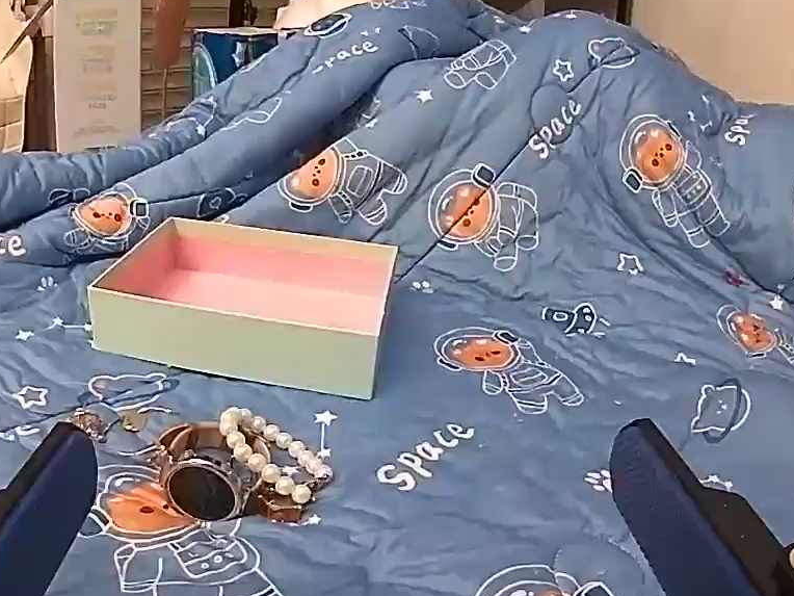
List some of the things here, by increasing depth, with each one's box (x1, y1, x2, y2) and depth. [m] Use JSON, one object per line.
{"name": "wristwatch", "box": [158, 422, 265, 522], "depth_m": 0.293}
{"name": "white pearl bracelet", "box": [218, 407, 333, 507], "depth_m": 0.333}
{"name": "light green open box", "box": [88, 218, 397, 398], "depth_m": 0.512}

